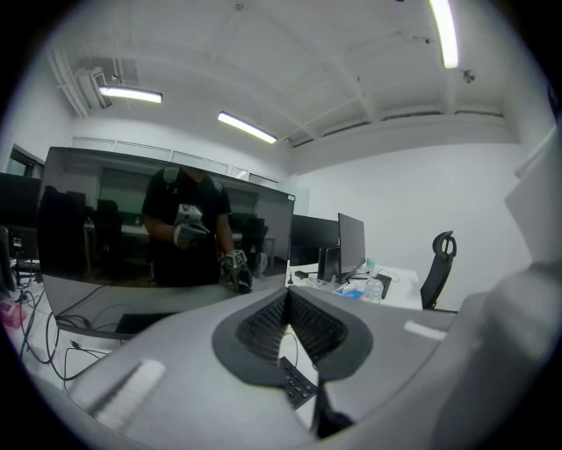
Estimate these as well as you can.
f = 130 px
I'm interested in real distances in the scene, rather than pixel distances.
| pixel column 327, row 195 to pixel column 289, row 341 dist | 2.71 m |
| pixel column 399, row 270 depth (from camera) | 1.09 m |
| depth of pixel column 285, row 149 | 3.55 m |
| pixel column 338, row 170-to-pixel column 260, row 182 depth gap | 0.65 m |
